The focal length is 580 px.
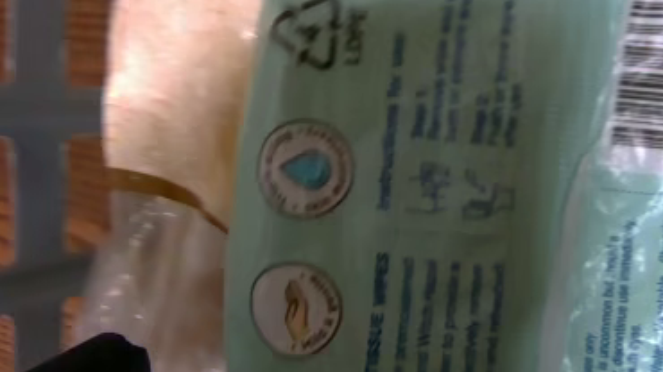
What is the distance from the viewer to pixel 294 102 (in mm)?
80

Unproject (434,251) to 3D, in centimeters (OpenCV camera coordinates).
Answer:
(1.4, 0.8, 7.5)

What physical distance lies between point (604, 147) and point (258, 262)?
0.049 metres

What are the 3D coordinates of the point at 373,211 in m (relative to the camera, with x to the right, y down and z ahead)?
(0.006, 0.003, 0.077)

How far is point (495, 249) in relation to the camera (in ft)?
0.242

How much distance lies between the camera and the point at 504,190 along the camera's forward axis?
0.073 meters

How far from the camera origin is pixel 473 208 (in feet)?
0.242

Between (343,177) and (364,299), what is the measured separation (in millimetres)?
16

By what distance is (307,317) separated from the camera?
8.1 cm

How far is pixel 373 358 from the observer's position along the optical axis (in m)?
0.078

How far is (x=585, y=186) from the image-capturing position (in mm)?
71

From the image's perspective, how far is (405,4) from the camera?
7.4 cm

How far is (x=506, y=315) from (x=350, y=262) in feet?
0.071

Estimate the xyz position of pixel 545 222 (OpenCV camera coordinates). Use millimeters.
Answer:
(28, 5, 72)

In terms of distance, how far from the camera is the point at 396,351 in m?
0.077

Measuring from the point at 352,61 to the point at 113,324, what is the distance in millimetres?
81
